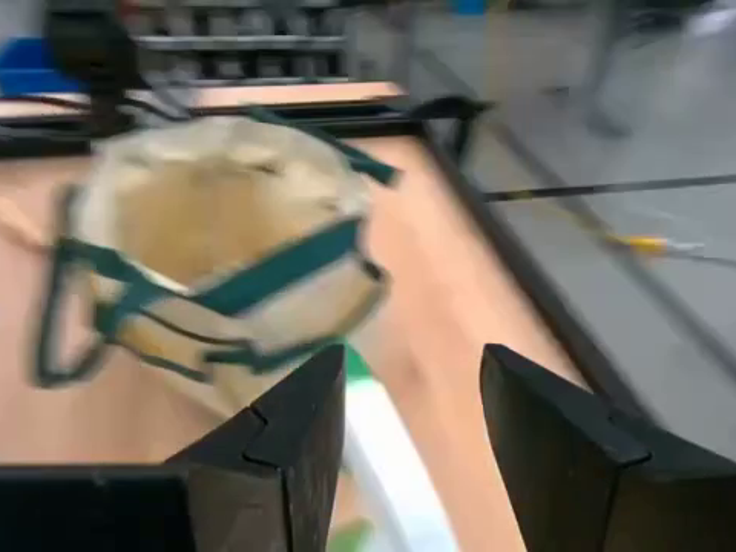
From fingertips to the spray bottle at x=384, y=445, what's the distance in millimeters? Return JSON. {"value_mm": 46}
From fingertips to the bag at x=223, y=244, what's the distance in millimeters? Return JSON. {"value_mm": 299}
